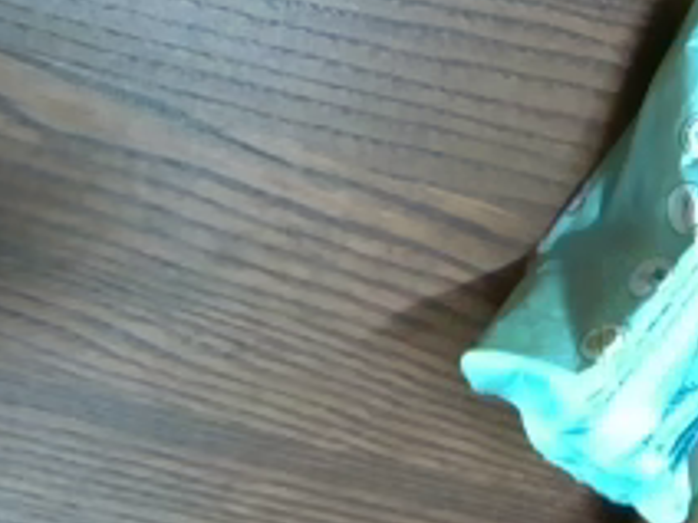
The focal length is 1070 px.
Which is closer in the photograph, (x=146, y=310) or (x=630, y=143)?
(x=146, y=310)

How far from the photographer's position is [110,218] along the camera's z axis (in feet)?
0.806

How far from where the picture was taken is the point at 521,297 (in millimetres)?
280

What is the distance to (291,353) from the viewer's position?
0.272 m

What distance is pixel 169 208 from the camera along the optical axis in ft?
0.821

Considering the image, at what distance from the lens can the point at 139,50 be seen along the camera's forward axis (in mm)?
238

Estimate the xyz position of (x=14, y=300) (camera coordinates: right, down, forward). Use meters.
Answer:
(-0.078, 0.009, 0.242)

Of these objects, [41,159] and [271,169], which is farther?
[271,169]

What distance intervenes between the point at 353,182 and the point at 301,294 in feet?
0.101

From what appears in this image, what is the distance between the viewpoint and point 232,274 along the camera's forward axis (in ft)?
0.855

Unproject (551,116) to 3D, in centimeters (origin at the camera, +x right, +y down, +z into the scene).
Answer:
(5.0, -3.7, 28.2)

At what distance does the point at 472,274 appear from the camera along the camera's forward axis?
0.286m

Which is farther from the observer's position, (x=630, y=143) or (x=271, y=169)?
(x=630, y=143)

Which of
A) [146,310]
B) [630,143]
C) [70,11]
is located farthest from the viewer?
[630,143]

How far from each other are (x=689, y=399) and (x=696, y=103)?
0.073 meters

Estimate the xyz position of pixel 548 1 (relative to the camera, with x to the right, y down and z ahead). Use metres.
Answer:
(0.048, -0.065, 0.273)

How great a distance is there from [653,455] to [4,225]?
0.545 feet

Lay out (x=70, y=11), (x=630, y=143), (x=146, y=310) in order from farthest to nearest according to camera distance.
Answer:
(x=630, y=143)
(x=146, y=310)
(x=70, y=11)

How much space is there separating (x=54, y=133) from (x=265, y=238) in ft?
0.189

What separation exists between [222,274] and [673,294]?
108 millimetres

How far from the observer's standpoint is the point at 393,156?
26.8 centimetres

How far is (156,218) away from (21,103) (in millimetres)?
42

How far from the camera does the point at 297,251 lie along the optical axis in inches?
10.46
